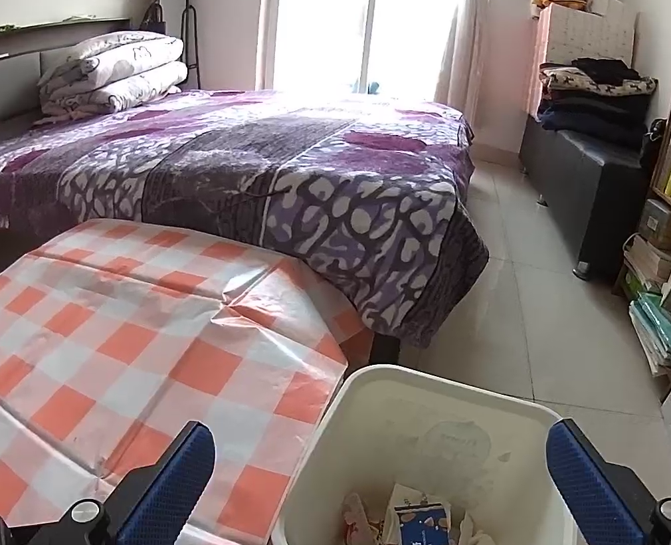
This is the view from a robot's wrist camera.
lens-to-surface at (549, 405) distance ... 678 mm
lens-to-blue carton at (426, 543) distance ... 366 mm
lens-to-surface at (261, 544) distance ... 229 mm
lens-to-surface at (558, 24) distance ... 1487 mm
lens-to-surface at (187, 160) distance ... 717 mm
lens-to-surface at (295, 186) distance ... 631 mm
